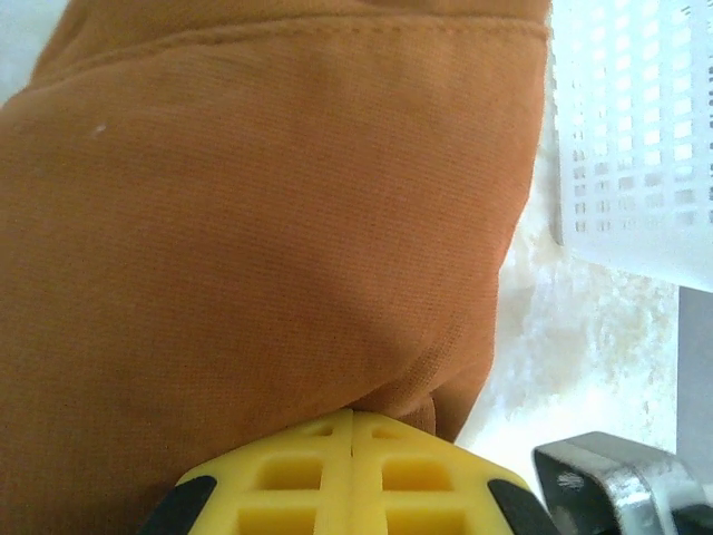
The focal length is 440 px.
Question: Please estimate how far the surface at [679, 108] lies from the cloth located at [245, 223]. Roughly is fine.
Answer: 9 in.

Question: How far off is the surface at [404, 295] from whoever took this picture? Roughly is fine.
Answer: 3 in.

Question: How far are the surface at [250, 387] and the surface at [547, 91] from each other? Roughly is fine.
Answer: 11 in.

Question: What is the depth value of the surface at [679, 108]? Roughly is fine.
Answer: 8 in.

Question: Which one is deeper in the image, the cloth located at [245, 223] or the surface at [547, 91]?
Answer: The surface at [547, 91].

